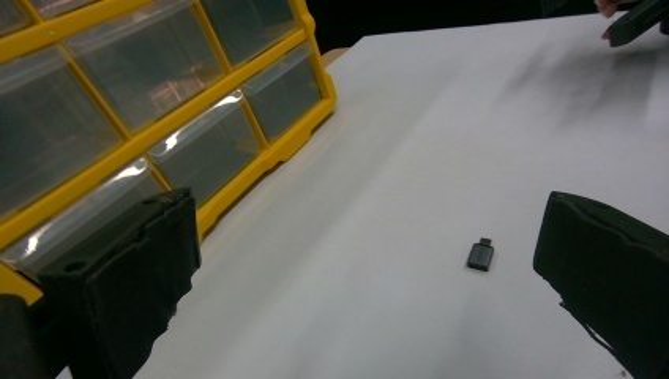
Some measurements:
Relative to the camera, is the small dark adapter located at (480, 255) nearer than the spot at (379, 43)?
Yes
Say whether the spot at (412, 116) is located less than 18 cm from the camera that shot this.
No
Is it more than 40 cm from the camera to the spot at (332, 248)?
No
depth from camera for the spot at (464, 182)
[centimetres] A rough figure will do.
Approximately 31 cm
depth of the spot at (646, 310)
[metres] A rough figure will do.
Approximately 0.06 m
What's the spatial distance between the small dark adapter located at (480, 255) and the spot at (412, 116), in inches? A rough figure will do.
Approximately 9 in
